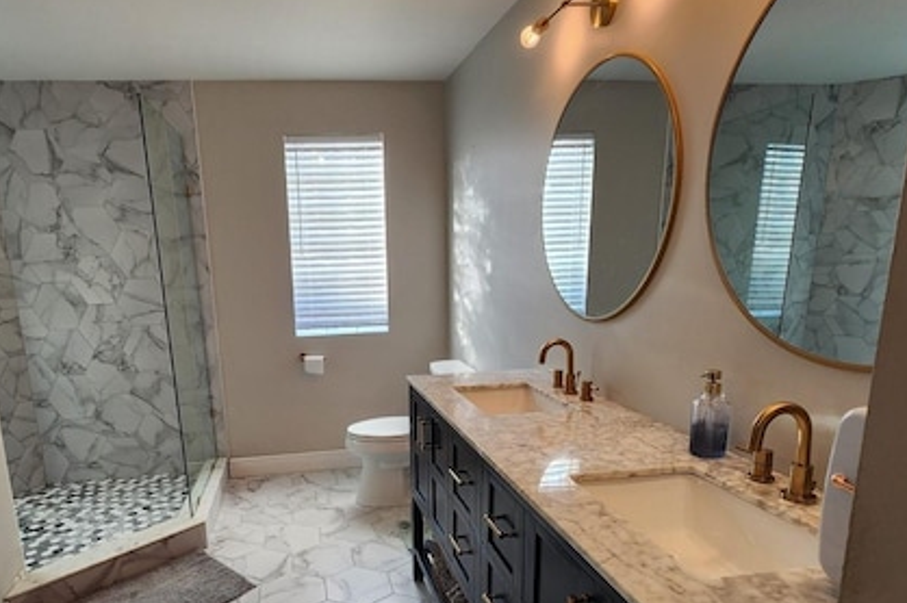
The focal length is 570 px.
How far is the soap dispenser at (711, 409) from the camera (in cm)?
135.4
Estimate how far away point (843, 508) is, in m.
0.87
